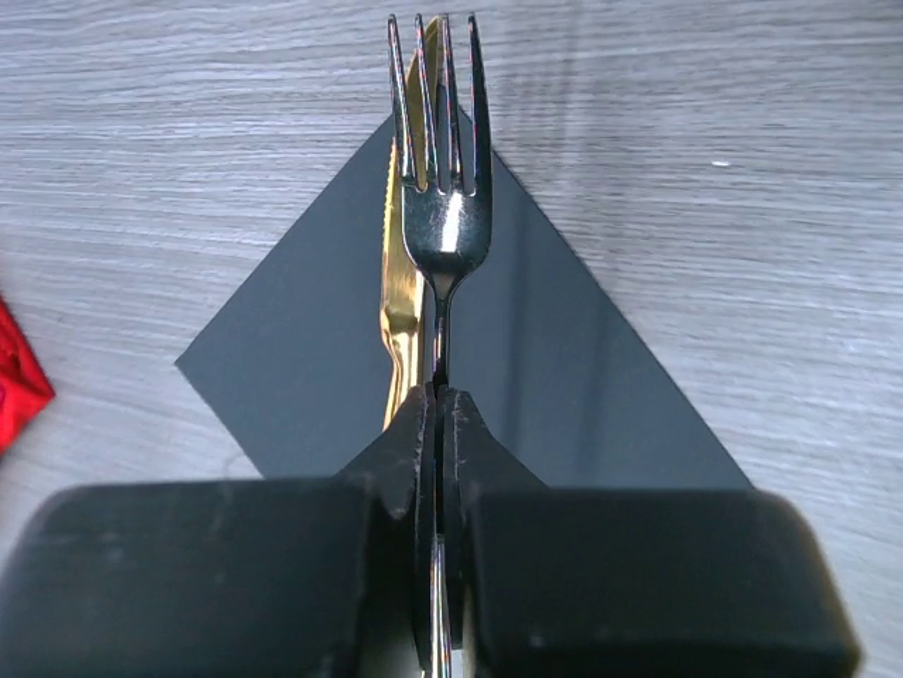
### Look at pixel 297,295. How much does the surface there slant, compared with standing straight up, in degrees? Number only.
90

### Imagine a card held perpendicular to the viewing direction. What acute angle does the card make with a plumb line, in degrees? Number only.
61

